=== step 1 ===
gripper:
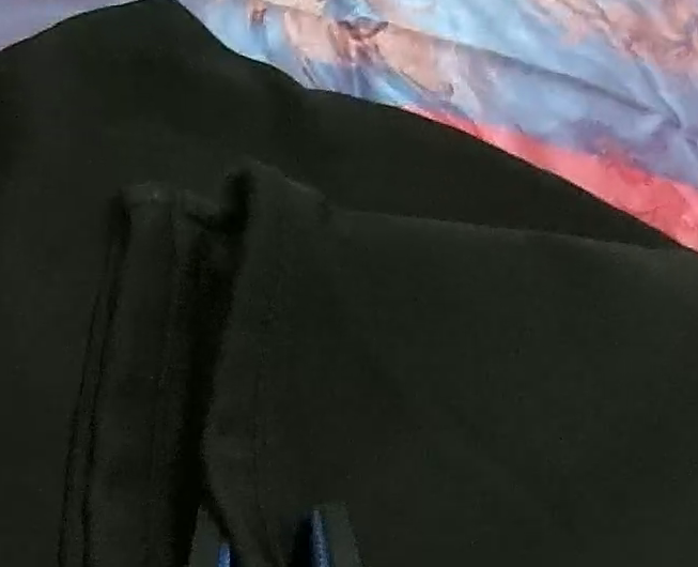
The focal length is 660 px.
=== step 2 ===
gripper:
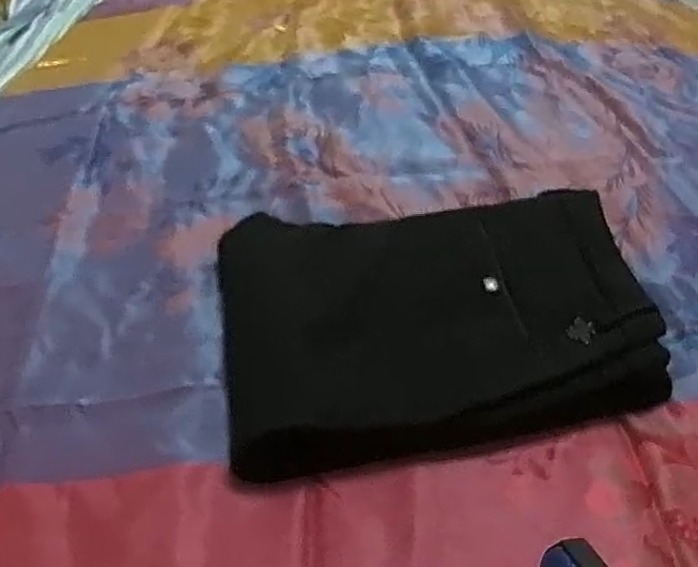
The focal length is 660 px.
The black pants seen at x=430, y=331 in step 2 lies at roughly 17.4 inches from the camera.
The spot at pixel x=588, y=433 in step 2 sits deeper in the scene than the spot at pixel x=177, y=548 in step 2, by 2.1 inches.
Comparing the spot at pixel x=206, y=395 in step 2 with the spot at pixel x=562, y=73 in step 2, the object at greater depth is the spot at pixel x=562, y=73 in step 2.
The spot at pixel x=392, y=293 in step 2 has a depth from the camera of 18.5 inches.
